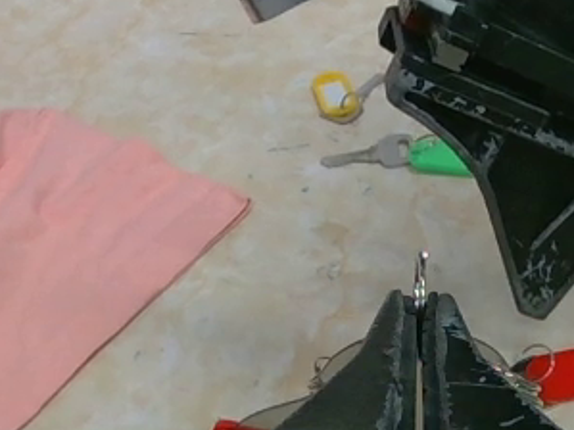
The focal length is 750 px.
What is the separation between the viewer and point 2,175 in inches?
17.83

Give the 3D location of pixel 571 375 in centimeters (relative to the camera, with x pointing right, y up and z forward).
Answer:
(11.5, -6.5, 29.0)

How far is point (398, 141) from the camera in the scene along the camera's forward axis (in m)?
0.42

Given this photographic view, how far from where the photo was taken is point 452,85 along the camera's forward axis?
21.8cm

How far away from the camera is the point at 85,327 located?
36.9 centimetres

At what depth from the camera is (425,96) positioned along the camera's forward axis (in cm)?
22.3

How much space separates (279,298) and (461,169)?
0.12 meters

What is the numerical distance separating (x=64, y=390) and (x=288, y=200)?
0.467ft

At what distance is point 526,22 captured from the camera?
223 millimetres

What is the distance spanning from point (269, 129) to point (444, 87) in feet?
0.81

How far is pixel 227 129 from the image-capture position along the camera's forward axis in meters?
0.47

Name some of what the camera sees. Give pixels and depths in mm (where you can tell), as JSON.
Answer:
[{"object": "green key", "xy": [436, 156]}, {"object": "yellow key", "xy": [336, 98], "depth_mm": 460}]

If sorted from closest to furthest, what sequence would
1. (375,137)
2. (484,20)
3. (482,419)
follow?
(482,419), (484,20), (375,137)

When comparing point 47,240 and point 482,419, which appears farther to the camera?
point 47,240

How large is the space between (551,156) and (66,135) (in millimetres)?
328

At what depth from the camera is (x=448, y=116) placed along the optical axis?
0.747 ft

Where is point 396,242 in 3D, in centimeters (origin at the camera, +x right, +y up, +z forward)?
(5.5, -1.4, 37.1)

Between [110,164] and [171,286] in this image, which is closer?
[171,286]
